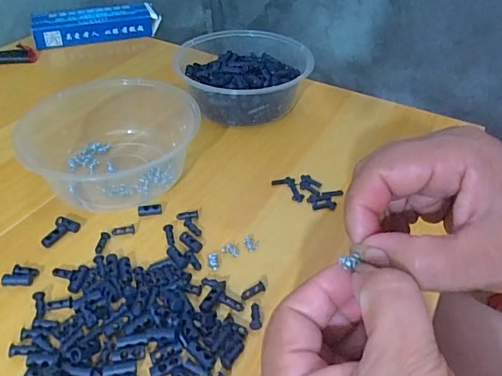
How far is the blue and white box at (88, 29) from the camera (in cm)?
63.5
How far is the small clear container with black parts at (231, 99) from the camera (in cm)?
49.5
